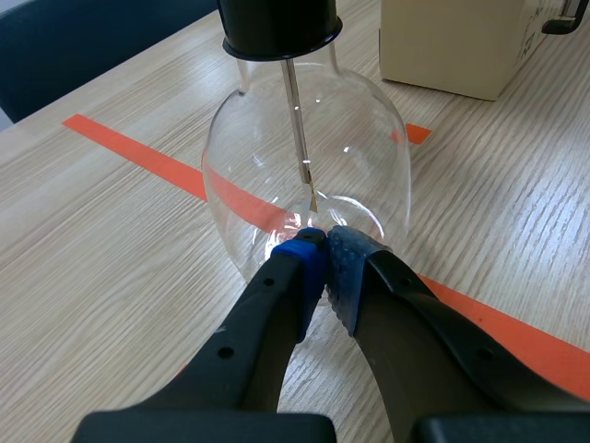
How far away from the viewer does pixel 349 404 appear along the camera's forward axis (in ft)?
0.488

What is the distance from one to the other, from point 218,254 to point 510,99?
237mm

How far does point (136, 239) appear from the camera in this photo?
235mm

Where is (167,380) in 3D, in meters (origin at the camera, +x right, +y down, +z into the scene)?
(-0.061, 0.071, 0.169)

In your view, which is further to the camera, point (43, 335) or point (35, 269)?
point (35, 269)

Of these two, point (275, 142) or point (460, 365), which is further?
point (275, 142)

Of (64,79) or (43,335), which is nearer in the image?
(43,335)

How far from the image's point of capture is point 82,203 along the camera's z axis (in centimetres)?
27.1

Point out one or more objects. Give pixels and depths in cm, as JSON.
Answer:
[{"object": "thin metal rod", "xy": [300, 129], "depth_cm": 12.3}, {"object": "flask", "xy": [313, 166], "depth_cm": 13.0}]

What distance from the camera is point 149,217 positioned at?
247 mm

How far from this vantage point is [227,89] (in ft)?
1.146

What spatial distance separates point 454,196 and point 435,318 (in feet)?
0.506

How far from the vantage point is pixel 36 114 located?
39.3cm

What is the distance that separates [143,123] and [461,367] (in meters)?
0.344

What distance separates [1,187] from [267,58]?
0.313 m

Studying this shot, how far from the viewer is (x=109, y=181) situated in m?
0.284

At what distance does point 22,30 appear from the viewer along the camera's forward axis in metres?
0.424

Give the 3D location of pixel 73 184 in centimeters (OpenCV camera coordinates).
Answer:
(-18.2, -3.6, 29.1)
